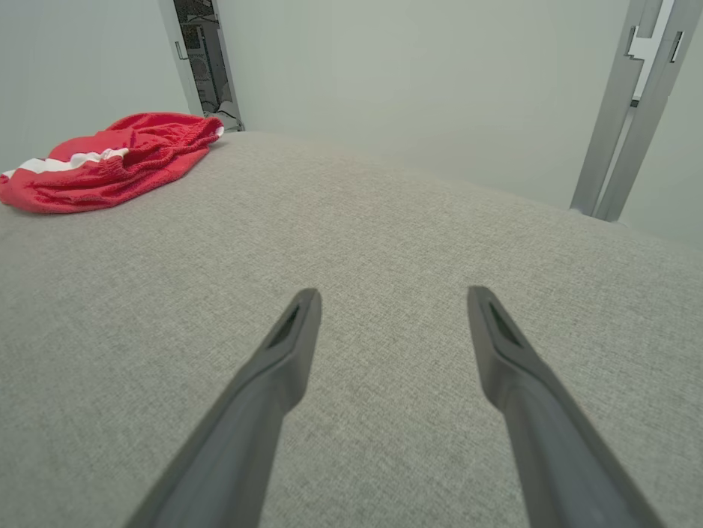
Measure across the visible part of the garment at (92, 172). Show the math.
Physical size ~ 25.1 cm
Opposite edges: (12, 205), (220, 120)
Size in pixels = sqrt((220 - 12)**2 + (205 - 120)**2) = 225 px
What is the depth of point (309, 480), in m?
0.146
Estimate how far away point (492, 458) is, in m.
0.149
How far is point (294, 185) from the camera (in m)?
0.372
